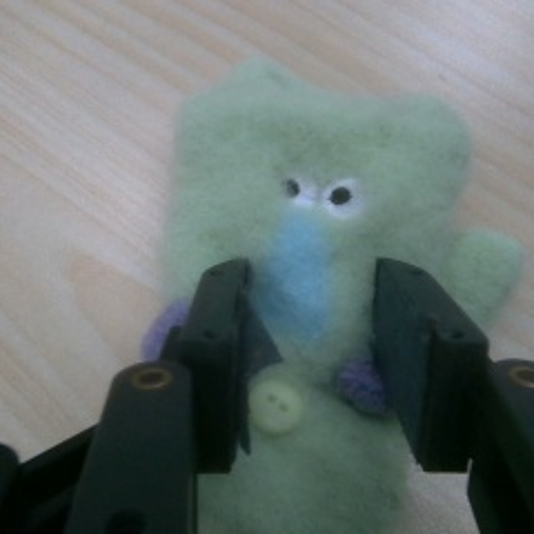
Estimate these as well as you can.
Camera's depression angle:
70 deg
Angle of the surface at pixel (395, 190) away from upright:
82 deg
